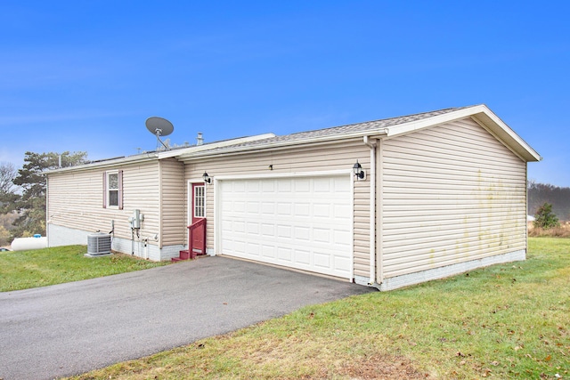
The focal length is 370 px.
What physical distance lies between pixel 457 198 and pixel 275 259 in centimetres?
468

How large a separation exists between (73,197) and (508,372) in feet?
59.6

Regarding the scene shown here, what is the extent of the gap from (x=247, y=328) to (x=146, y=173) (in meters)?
8.41

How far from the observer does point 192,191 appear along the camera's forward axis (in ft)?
37.9

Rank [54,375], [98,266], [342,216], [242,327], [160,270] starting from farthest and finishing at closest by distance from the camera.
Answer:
[98,266]
[160,270]
[342,216]
[242,327]
[54,375]

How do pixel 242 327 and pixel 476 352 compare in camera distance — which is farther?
pixel 242 327

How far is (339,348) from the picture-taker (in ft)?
13.9

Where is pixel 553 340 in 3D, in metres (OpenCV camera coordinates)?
(3.29, 1.84, 4.49)

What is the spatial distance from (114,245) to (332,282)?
978cm

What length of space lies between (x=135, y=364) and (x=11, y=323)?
3.14 metres

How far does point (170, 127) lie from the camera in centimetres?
1468

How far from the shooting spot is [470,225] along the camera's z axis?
365 inches

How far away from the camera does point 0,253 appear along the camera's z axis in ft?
51.9

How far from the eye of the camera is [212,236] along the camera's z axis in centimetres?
1073

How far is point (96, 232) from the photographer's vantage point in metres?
14.2

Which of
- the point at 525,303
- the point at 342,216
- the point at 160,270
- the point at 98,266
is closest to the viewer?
the point at 525,303

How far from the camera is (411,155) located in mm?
7645

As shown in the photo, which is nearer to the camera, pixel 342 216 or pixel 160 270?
pixel 342 216

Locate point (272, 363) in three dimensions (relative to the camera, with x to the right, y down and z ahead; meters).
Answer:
(-0.13, 1.83, 3.86)

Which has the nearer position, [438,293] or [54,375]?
[54,375]

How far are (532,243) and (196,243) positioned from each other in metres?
13.5

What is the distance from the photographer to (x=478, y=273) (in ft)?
28.8

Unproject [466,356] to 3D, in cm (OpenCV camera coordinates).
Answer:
(198, 182, 402)
